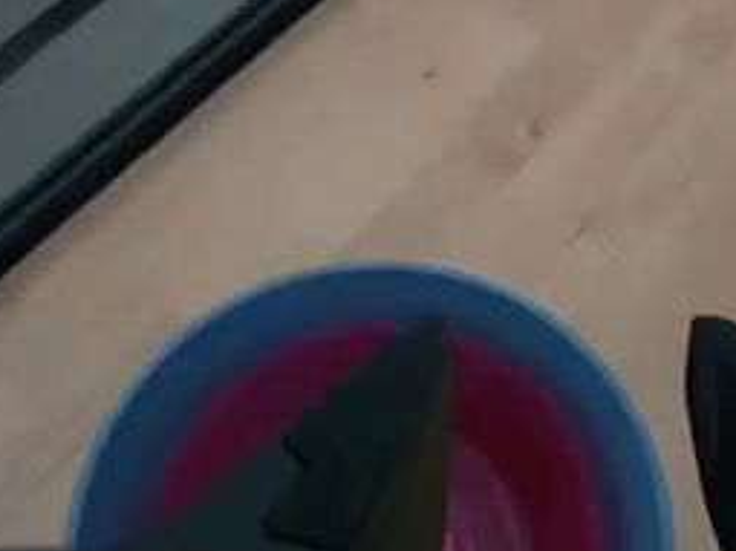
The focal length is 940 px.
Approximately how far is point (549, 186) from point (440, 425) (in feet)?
1.256

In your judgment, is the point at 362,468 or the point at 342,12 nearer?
the point at 362,468

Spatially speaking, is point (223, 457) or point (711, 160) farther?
point (711, 160)

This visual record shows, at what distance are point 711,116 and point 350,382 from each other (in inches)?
16.66

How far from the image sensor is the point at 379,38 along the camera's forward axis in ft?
1.729

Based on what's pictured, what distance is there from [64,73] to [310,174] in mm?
1241

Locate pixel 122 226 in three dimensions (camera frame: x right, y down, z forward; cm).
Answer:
(-12.2, -2.6, 49.4)

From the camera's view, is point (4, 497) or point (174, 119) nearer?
point (4, 497)

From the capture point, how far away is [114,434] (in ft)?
0.836

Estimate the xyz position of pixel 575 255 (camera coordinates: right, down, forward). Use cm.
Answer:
(9.9, -1.0, 43.6)

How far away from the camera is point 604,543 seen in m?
0.276

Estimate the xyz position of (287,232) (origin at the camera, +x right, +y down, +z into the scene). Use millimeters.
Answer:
(-38, -22, 473)

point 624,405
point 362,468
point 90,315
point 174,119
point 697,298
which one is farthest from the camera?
point 174,119

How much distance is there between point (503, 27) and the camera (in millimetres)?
515

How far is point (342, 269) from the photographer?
0.274 meters

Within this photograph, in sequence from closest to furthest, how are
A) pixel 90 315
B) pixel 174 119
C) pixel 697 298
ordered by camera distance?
pixel 697 298 < pixel 90 315 < pixel 174 119

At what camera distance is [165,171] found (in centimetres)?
50.6

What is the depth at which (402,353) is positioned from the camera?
0.315 ft

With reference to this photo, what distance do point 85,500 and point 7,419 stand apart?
0.734 feet

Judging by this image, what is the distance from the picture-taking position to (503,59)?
50.4 cm

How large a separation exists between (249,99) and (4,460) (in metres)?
0.216

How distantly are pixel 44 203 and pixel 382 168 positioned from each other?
0.169 m

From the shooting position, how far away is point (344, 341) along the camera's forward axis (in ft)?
0.935
